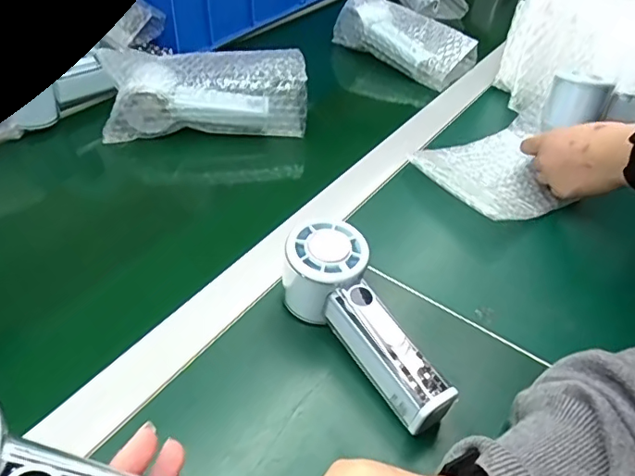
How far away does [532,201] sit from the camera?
1.684ft

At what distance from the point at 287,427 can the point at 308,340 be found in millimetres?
69

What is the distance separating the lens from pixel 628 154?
427 mm

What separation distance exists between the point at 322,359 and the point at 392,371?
0.205 feet

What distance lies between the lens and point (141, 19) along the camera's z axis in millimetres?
634

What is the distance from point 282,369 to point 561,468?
0.574 feet

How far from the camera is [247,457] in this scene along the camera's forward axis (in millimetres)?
316

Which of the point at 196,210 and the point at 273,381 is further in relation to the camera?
the point at 196,210

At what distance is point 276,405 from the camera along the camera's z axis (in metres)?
0.340

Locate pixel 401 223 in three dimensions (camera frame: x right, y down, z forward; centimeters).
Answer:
(9.2, -1.6, 58.1)

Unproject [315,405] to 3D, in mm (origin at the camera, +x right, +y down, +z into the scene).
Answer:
(-2, 108, 344)

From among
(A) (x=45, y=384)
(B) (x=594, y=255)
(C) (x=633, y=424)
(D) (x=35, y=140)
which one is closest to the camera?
(C) (x=633, y=424)

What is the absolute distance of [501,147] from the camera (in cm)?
58.6

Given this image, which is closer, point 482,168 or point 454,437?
point 454,437

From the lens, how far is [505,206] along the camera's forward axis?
488mm

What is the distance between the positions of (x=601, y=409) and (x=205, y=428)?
0.224 m

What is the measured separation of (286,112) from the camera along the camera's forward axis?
22.54 inches

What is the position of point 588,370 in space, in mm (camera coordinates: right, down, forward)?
(160, 78, 313)

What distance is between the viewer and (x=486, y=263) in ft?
1.857

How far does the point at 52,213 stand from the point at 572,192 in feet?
2.660

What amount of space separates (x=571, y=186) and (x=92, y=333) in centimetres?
83.0

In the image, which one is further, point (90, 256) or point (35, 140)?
point (90, 256)

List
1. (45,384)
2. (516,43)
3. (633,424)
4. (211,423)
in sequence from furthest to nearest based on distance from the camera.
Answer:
(45,384), (516,43), (211,423), (633,424)
